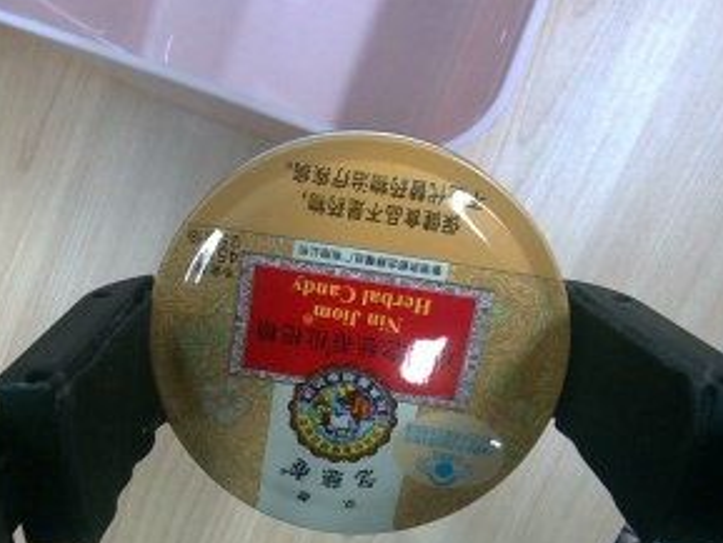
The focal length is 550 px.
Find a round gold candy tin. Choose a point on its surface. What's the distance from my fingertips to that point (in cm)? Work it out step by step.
Where the fingertips would meet: at (349, 331), depth ≈ 11.4 cm
Round gold candy tin: at (358, 314), depth ≈ 8.5 cm
Ahead = object depth - fingertip depth = 8.5 - 11.4 = -2.9 cm
Right of the fingertips ≈ -0.1 cm
Down from the fingertips ≈ -0.5 cm
Straight-line distance = sqrt(ahead^2 + right^2 + down^2) = sqrt((-2.9)^2 + (-0.1)^2 + (-0.5)^2) = 2.9 cm
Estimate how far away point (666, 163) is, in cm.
24.4
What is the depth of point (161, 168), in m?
0.269
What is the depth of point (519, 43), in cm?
12.5
